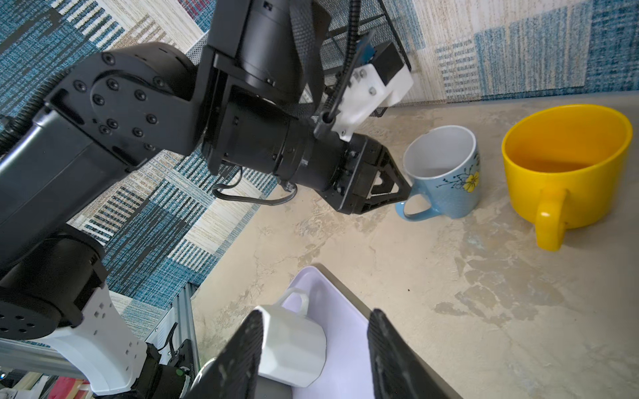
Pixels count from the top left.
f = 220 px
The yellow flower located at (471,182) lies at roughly 0.266 metres from the camera.
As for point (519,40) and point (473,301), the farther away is point (519,40).
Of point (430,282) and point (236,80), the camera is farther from point (430,282).
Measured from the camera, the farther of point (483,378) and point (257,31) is point (483,378).
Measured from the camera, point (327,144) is 0.203 metres away.
